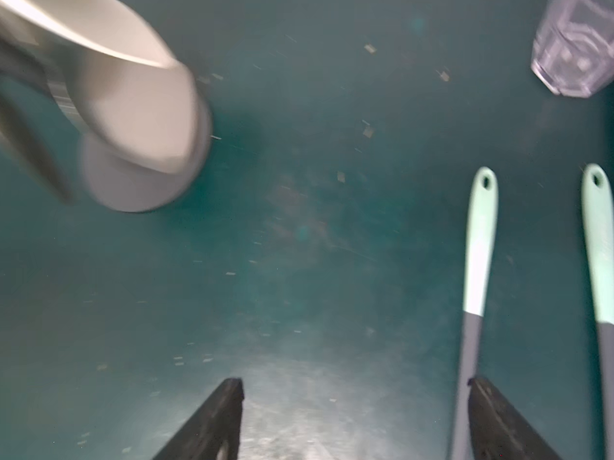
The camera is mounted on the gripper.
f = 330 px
the mint-green handle at pixel (483, 202) z distance from camera (millimeters) = 268
sideways offset of the mint-green handle at pixel (483, 202) from fingertips (millimeters) = 107 right
lateral correction for the mint-handled spatula at pixel (597, 190) = right
remaining end effector advance to the mint-handled spatula at pixel (597, 190) (millimeters) = 175
